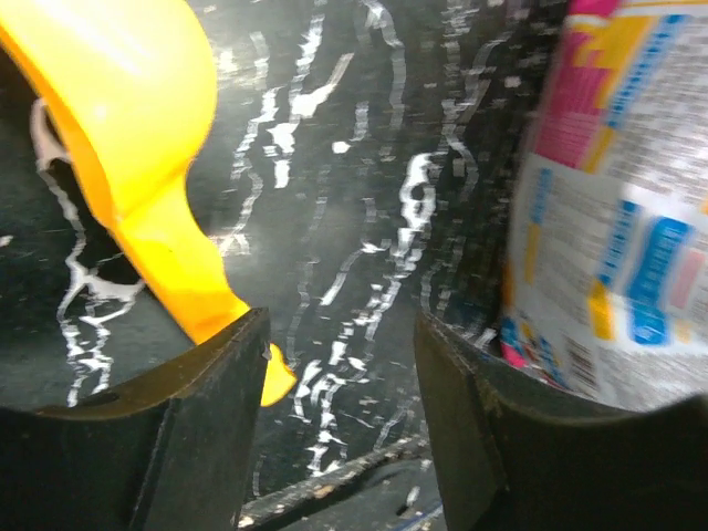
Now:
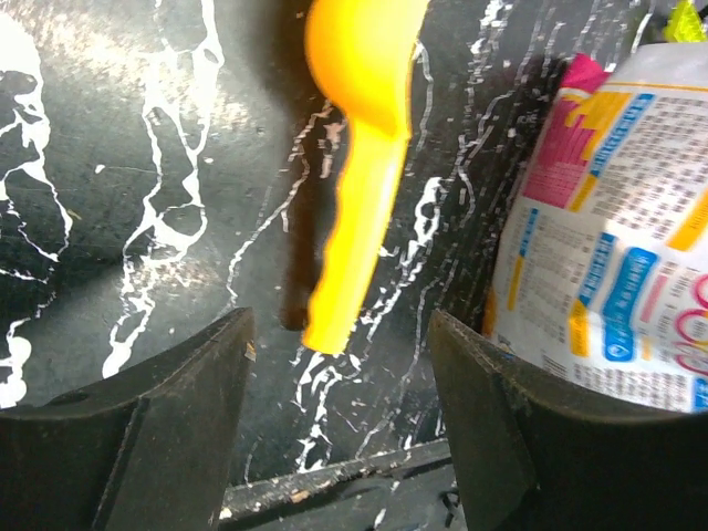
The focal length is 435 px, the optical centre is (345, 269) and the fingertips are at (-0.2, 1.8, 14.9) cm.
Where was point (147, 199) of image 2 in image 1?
[72, 259]
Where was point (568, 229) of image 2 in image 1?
[583, 195]
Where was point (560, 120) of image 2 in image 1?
[570, 58]
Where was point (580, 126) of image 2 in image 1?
[594, 65]
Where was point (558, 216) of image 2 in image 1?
[572, 178]
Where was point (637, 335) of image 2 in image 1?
[670, 319]
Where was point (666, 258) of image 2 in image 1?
[701, 229]
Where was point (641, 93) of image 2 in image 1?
[669, 14]
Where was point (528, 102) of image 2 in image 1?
[528, 41]
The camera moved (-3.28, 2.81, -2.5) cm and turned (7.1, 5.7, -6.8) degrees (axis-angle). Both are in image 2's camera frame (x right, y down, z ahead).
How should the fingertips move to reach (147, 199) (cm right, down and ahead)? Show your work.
In image 1: (72, 259)
Lens distortion: small
With the camera's turn undone = (72, 259) rotated by (-7.1, -5.7, 6.8) degrees = (8, 277)
Disparity in x = 8 − 147 = -139 px
Pixels from centre = 8 − 345 = -337 px
Depth = (focal length × move right − pixels from centre × move ahead) / disparity = (435 × (-3.28) − (-337) × (-2.5)) / (-139) = (-1426.8 − 842.5) / (-139) = -2269.3 / (-139) = 16.3 cm
Right of the camera = (x − centre x) × depth / focal length = (147 − 345) × 16.3 / 435 = -7.4 cm
Down from the camera = (y − centre y) × depth / focal length = (199 − 269) × 16.3 / 435 = -2.6 cm
From the fingertips = (right, down, depth) − fingertips = (-7.4, -2.6, 16.3) − (-0.2, 1.8, 14.9) = (-7.2, -4.4, 1.4) cm
Is that point where the fingertips would close? no
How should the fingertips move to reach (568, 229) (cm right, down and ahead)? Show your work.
In image 1: (583, 195)
Lens distortion: small
With the camera's turn undone = (583, 195) rotated by (-7.1, -5.7, 6.8) degrees = (531, 276)
Disparity in y = 276 − 229 = 47 px
Pixels from centre = 276 − 269 = 7 px
Depth = (focal length × move down − pixels from centre × move ahead) / disparity = (435 × 2.81 − 7 × (-2.5)) / 47 = (1222.35 − (-17.5)) / 47 = 1239.85 / 47 = 26.4 cm
Right of the camera = (x − centre x) × depth / focal length = (568 − 345) × 26.4 / 435 = 13.5 cm
Down from the camera = (y − centre y) × depth / focal length = (229 − 269) × 26.4 / 435 = -2.4 cm
From the fingertips = (right, down, depth) − fingertips = (13.5, -2.4, 26.4) − (-0.2, 1.8, 14.9) = (13.7, -4.2, 11.5) cm
Is that point where the fingertips would close? no
